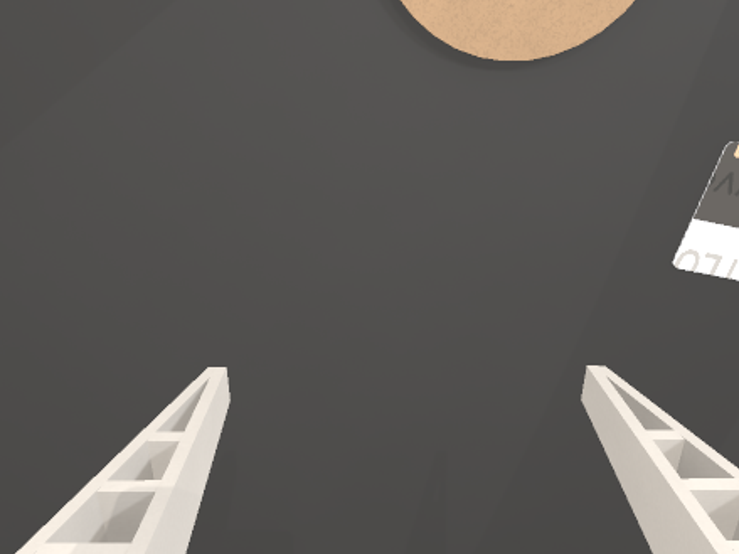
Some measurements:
> Up or down, and how much, to bring the fingers in line with the point at column 263, row 150 in the wrist camera picture?
3.6 cm up
> Which way should the end effector shift to line up with the point at column 263, row 150, left or right?
Left
> please estimate depth for the point at column 263, row 150
Approx. 23.4 cm
